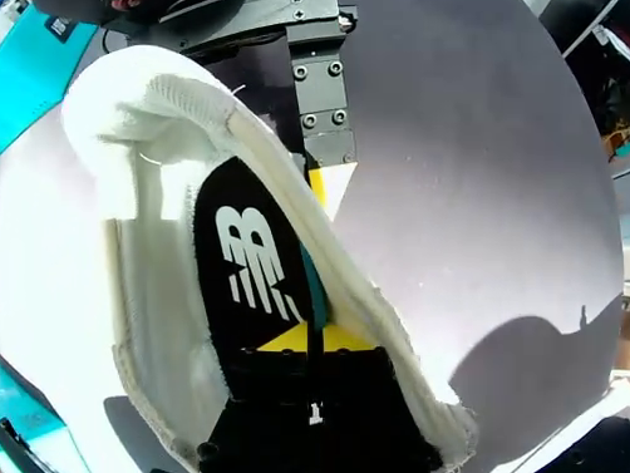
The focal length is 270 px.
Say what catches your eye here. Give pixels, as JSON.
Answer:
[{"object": "smooth black insole", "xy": [247, 216]}]

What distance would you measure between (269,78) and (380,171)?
0.105 meters

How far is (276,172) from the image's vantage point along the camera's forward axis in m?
0.080

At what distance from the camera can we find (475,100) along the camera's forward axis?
154 millimetres

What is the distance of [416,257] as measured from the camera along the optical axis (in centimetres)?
14.7

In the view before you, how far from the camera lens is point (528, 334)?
5.35 inches

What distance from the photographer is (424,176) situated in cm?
15.2

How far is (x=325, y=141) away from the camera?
0.325 ft

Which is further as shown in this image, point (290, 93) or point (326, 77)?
point (290, 93)

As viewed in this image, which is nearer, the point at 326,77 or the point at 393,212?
the point at 326,77

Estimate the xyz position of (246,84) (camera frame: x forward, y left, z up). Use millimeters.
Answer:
(167, 51, 110)

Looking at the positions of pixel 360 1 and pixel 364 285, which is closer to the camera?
pixel 364 285

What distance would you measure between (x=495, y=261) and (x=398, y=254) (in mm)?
69

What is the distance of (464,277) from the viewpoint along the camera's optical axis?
0.472 feet

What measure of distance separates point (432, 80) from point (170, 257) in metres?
0.213

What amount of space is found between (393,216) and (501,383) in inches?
5.84

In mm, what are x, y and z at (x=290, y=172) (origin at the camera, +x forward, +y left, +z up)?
(79, 7, 19)

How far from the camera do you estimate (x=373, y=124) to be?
15.7 centimetres
